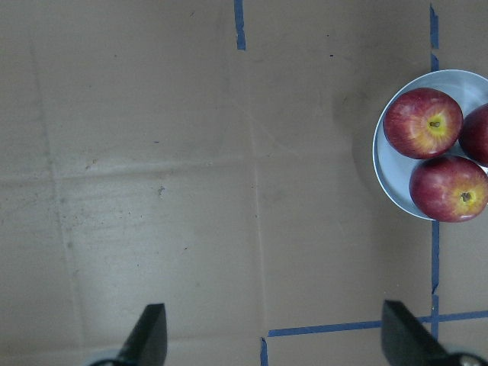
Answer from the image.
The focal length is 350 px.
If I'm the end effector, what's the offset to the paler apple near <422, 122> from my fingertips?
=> right by 171 mm, then up by 100 mm, then forward by 223 mm
